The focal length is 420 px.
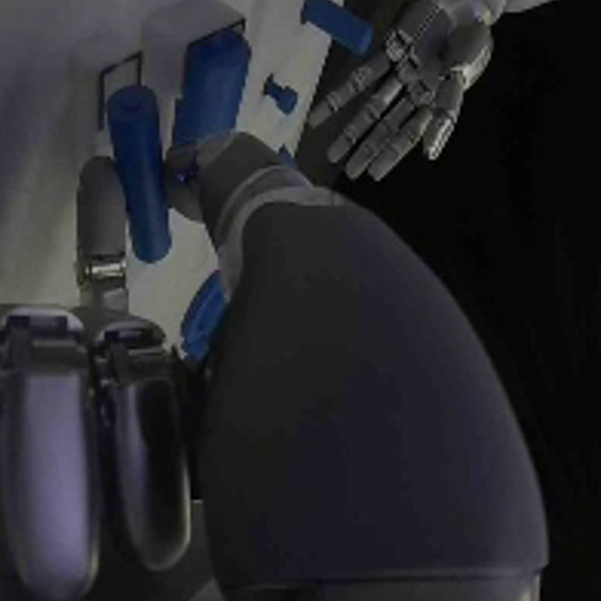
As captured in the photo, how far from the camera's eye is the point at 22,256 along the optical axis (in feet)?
0.418

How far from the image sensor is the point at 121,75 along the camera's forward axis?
0.115 m

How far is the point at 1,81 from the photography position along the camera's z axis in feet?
0.275

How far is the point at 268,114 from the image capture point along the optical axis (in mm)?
274

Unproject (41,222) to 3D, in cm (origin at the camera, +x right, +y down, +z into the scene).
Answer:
(-9.4, -2.3, 12.8)

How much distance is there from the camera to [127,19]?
115 mm

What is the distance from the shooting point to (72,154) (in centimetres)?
12.6

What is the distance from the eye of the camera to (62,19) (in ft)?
0.302

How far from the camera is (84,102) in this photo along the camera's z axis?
117mm

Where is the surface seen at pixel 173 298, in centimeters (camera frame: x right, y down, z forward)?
(-9.5, 0.0, 30.0)

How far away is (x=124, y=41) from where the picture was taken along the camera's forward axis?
0.119 m

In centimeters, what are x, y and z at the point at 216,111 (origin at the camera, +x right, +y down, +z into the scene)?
(-3.0, -5.6, 14.3)
